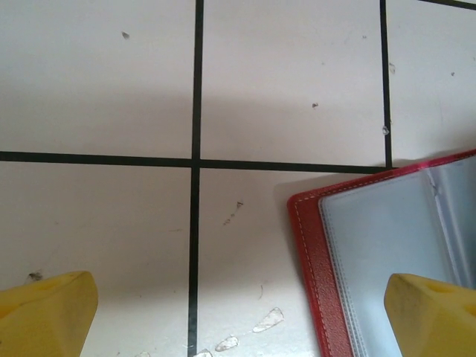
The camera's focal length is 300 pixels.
I need the approach-axis distance from the fingertips to the red card holder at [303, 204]. Reply in plain English.
=> Only counting the approach direction, the red card holder is forward of the fingertip plane by 52mm.
Are you pointing at the red card holder closely enough that the miss is under 14mm? (yes/no)
=> no
